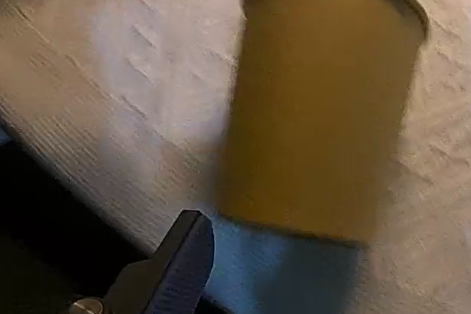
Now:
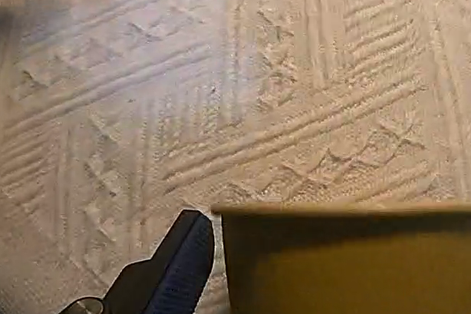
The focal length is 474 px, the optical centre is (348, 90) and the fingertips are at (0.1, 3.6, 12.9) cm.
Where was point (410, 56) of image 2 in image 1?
out of view
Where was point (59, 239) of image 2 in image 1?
[100, 79]
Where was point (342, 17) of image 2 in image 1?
out of view
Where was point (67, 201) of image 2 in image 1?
[110, 54]
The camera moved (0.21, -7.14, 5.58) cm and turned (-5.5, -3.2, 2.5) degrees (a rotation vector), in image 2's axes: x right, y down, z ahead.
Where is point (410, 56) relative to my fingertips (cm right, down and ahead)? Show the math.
Match in image 1: out of view, so can't triangulate
Estimated depth ~ 16.4 cm
Right of the camera = (x - centre x) * depth / focal length = (410 - 348) * 16.4 / 474 = 2.1 cm
Down from the camera = (y - centre y) * depth / focal length = (56 - 90) * 16.4 / 474 = -1.2 cm
From the fingertips = (right, down, depth) - fingertips = (2.1, -1.2, 16.4) - (0.1, 3.6, 12.9) = (2.0, -4.8, 3.5) cm
Between the fingers? no
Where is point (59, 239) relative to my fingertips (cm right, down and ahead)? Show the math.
Match in image 1: (100, 79)
Lens distortion: too large to triangulate
Estimated depth ~ 14.0 cm
Right of the camera ~ -10.3 cm
Down from the camera ~ 5.3 cm
From the fingertips = (right, down, depth) - fingertips = (-10.3, 5.3, 14.0) - (0.1, 3.6, 12.9) = (-10.4, 1.7, 1.1) cm
Between the fingers? no
